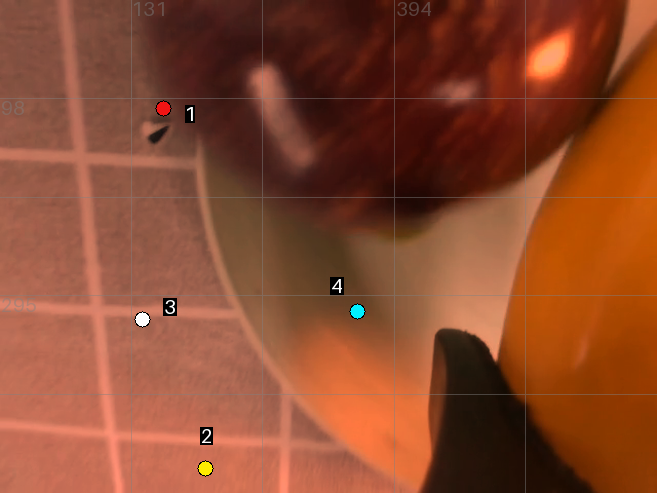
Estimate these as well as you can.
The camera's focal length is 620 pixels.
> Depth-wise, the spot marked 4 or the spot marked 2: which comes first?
The spot marked 4
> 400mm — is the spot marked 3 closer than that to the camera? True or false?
True
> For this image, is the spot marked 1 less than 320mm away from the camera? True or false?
True
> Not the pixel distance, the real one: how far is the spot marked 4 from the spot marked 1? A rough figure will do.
Roughly 79mm
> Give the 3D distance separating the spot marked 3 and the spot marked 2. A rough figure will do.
Roughly 61mm
